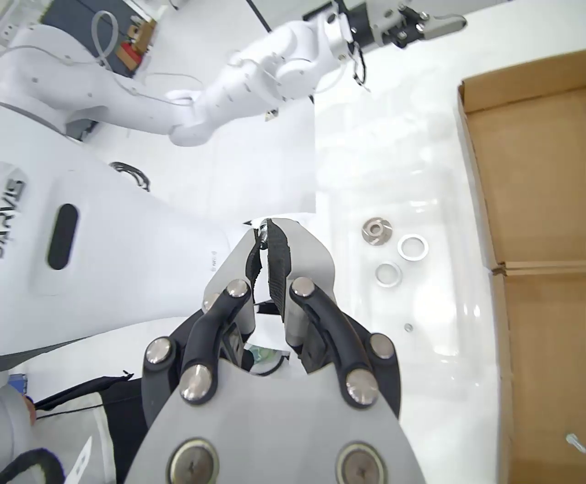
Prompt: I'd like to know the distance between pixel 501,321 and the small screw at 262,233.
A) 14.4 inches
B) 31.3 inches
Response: A

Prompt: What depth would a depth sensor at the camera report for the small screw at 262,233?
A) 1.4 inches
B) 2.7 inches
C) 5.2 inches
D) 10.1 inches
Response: C

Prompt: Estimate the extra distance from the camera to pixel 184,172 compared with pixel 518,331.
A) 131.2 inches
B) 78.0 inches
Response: B

